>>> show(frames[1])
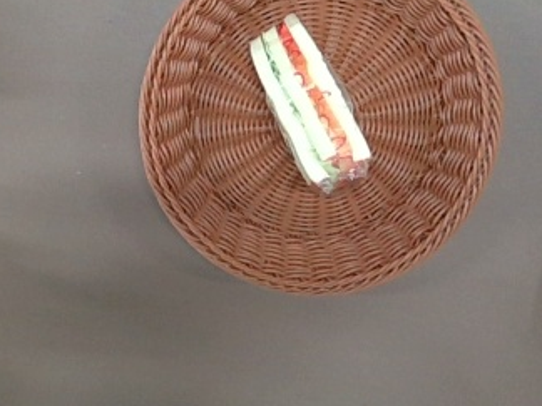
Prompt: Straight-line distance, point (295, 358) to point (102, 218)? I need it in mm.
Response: 232 mm

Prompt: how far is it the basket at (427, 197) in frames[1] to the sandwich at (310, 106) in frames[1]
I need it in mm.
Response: 155 mm

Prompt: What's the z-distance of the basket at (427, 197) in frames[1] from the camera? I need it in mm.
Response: 573 mm

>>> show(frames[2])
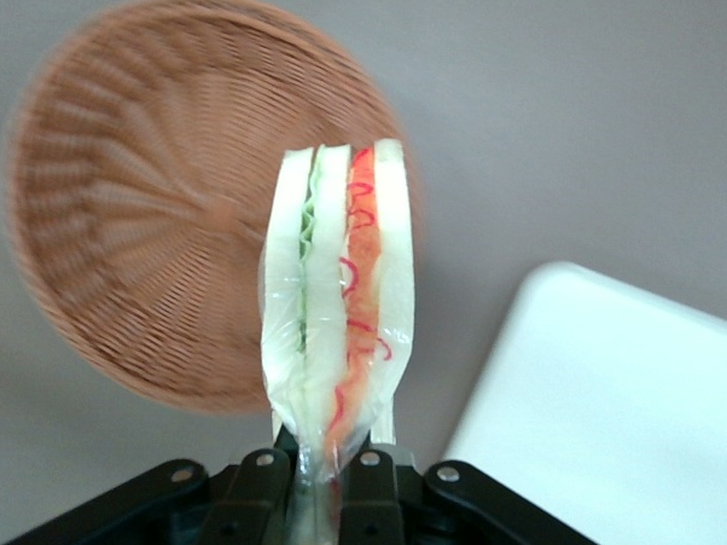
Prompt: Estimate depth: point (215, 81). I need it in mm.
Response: 347 mm

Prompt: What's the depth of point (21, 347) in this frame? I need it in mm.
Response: 414 mm

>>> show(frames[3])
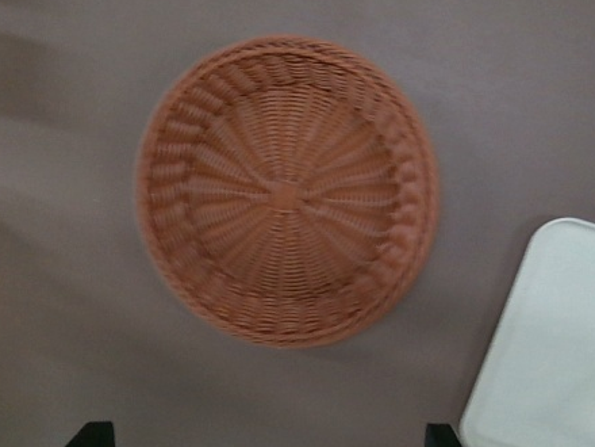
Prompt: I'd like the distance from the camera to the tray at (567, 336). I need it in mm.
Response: 512 mm

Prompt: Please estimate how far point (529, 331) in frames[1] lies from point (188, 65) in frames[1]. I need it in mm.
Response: 407 mm

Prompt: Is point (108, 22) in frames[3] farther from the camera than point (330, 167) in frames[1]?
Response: yes

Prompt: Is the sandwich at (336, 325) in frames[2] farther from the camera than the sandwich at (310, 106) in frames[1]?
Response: no

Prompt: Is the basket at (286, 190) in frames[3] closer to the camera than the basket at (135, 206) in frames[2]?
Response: no

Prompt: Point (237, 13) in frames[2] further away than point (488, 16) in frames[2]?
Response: no

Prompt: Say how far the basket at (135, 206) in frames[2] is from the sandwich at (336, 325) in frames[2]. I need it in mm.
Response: 292 mm

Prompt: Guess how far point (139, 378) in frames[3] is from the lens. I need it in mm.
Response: 612 mm

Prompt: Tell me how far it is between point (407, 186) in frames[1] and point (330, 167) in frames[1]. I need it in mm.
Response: 145 mm

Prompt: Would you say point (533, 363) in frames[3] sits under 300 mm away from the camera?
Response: no

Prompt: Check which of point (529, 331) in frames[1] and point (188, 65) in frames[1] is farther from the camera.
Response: point (529, 331) in frames[1]

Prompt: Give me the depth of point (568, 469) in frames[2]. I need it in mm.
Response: 411 mm

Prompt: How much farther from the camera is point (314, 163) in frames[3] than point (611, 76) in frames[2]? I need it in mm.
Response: 181 mm

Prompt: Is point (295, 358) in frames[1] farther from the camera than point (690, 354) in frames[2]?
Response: yes

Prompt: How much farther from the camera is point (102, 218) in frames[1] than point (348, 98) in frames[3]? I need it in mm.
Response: 95 mm

